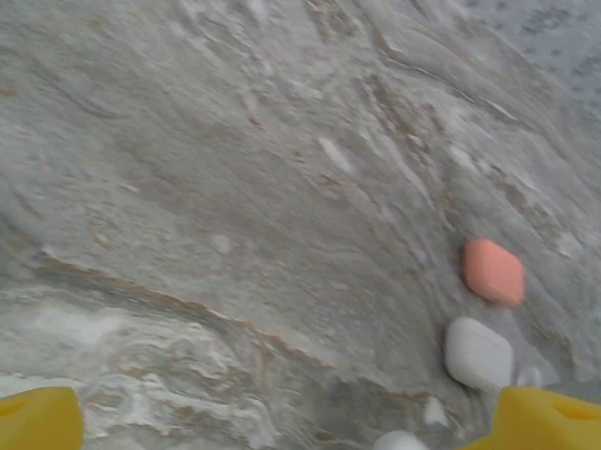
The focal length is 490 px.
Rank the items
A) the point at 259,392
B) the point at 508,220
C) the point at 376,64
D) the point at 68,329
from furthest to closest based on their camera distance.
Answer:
the point at 508,220 > the point at 376,64 > the point at 259,392 > the point at 68,329

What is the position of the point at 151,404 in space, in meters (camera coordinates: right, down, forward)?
(-0.064, 0.077, 0.207)

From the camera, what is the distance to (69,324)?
0.195 meters

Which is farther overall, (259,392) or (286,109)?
(286,109)

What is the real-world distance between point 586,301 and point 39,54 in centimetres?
51.9

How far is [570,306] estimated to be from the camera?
48.1 cm

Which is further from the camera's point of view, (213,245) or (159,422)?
(213,245)

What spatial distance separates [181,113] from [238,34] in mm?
79

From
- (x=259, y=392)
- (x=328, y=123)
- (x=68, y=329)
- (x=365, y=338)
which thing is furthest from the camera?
(x=328, y=123)

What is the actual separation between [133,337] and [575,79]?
673 mm

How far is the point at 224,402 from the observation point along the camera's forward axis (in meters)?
0.229

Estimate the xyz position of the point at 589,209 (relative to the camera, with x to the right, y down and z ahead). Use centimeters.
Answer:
(33.0, -1.8, 58.1)

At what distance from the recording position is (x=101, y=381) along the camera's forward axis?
0.197m

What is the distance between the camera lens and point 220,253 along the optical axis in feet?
0.826

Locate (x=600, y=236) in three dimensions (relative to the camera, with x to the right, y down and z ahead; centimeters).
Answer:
(34.1, 1.4, 57.8)

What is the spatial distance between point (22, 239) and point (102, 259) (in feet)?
0.110

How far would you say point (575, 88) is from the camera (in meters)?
0.683

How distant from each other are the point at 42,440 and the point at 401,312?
0.896ft

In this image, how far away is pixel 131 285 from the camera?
8.54 inches

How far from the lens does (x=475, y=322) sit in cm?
34.1

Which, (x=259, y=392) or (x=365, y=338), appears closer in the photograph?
(x=259, y=392)

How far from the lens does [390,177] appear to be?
0.361 metres

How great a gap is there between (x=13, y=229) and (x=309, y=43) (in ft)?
0.782
